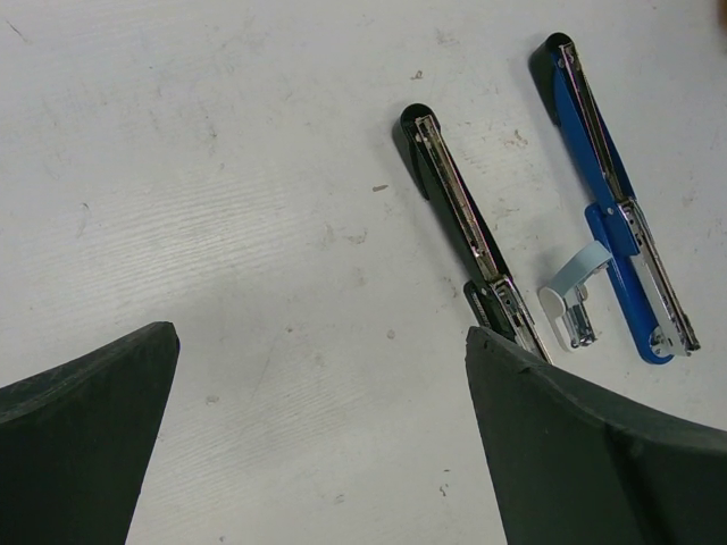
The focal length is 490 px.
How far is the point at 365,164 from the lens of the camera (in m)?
0.367

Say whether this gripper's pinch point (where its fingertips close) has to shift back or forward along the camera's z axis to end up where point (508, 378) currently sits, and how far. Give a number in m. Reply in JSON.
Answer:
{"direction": "back", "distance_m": 0.036}

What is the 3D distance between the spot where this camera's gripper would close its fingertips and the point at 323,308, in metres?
0.209

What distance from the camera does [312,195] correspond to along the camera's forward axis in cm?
35.6

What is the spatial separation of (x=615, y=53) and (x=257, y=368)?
39.8 cm

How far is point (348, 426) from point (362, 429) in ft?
0.039

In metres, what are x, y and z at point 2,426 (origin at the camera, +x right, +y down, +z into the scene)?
(-0.054, 0.023, 0.070)

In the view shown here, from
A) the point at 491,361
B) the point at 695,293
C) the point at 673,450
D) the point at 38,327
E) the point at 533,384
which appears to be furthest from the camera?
the point at 695,293

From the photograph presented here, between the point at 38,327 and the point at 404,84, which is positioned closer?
the point at 38,327

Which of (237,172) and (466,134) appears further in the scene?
(466,134)

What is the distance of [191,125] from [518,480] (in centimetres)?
30.7

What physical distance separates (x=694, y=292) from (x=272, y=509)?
410 mm

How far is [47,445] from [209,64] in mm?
312

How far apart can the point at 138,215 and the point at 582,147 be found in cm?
33.8

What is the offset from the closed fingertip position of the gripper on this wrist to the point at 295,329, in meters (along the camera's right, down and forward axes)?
(-0.036, 0.022, 0.202)

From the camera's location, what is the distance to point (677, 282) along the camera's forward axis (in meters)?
0.451

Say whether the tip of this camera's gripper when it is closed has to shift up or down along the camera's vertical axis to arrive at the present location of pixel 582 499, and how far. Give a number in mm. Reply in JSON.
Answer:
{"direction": "down", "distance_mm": 18}

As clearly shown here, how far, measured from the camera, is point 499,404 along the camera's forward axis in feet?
0.391

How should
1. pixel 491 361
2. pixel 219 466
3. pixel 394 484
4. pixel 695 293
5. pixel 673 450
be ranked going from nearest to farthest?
1. pixel 673 450
2. pixel 491 361
3. pixel 219 466
4. pixel 394 484
5. pixel 695 293

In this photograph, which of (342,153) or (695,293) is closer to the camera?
(342,153)

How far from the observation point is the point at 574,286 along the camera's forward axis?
0.371 m

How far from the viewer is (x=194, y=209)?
33.1 cm

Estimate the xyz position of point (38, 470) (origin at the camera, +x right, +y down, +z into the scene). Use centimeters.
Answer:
(-5.4, 3.3, 7.8)

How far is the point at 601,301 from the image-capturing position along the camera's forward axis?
42.8cm

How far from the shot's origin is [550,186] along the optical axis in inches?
16.29

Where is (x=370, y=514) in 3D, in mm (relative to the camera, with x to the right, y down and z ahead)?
(5, 182, 367)

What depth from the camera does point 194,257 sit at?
13.03 inches
